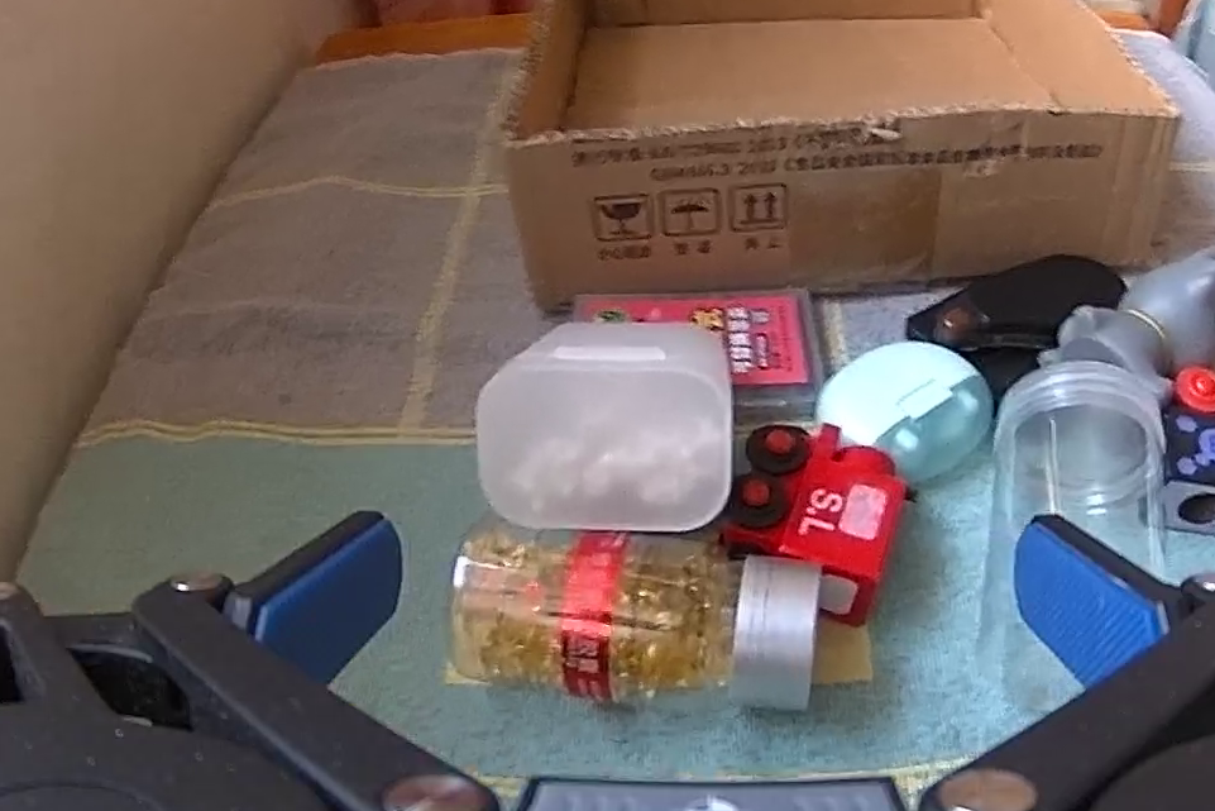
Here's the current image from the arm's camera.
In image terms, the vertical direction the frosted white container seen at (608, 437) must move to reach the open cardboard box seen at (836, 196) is up.
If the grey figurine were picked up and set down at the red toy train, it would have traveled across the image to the left.
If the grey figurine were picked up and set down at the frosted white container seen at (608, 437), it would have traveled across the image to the left.
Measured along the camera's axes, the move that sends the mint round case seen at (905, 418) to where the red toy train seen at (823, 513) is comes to 0.03m left, 0.02m down and 0.03m back.
